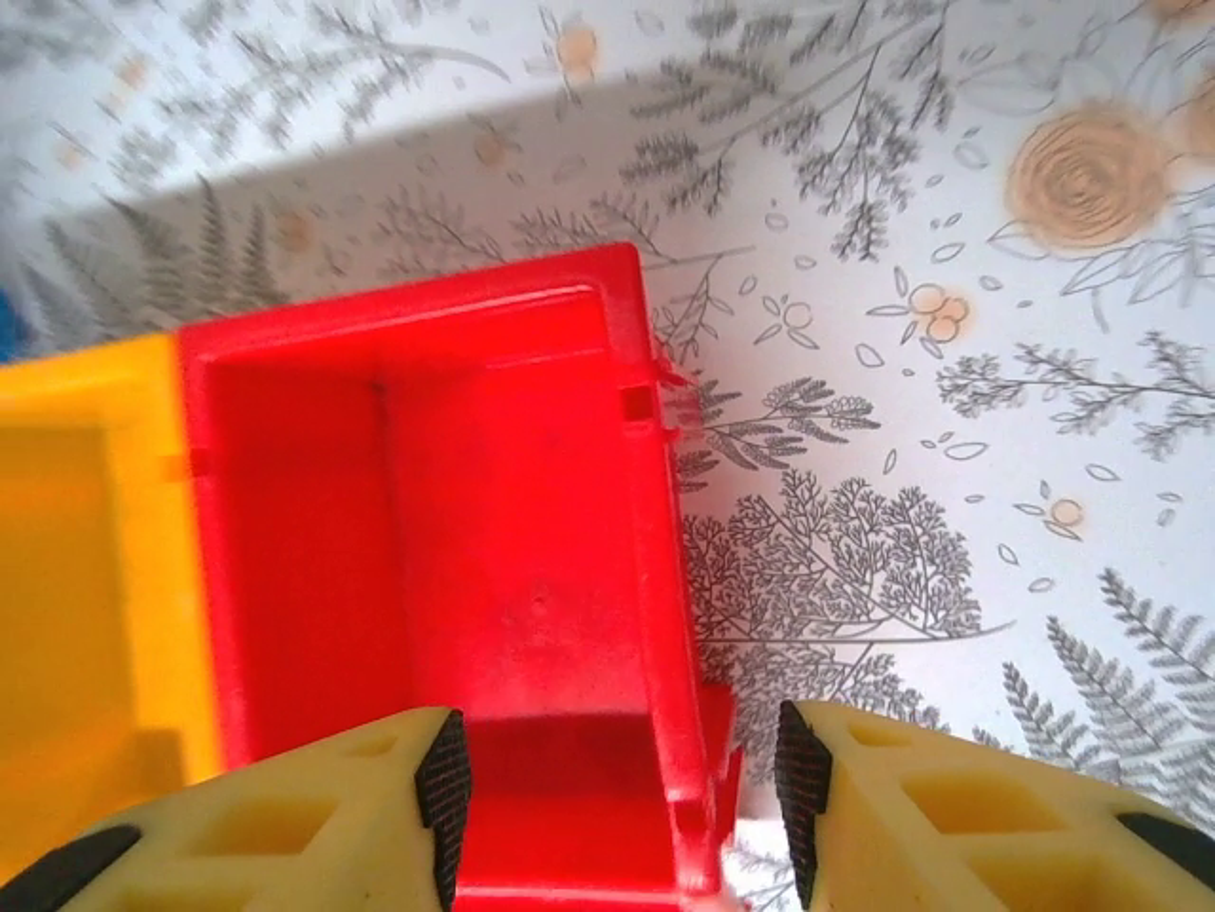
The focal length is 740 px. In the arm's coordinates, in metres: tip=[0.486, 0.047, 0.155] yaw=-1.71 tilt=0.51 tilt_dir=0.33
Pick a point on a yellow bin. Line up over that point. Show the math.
Yellow bin: at (107, 702)
Spot straight below the gripper: (692, 627)
Error right in the image ≈ -0.220 m
Error up in the image ≈ -0.049 m
Image right, in the arm's axes = (cos(yaw), sin(yaw)) = (cos(-1.71), sin(-1.71)) = (-0.139, -0.990)
Image up, in the arm's axes = (-sin(yaw), cos(yaw)) = (0.990, -0.139)
Move = error right * image right + error up * image up = -0.220 * (-0.139, -0.990) + (-0.049) * (0.990, -0.139) = (-0.018, 0.225) m
Goal = tip + move = (0.486, 0.047) + (-0.018, 0.225) = (0.468, 0.272) m
Length of the move = sqrt((-0.018)^2 + 0.225^2) = 0.226 m
Lined up already (within 0.02 m)? 0.226 >= 0.02, so no
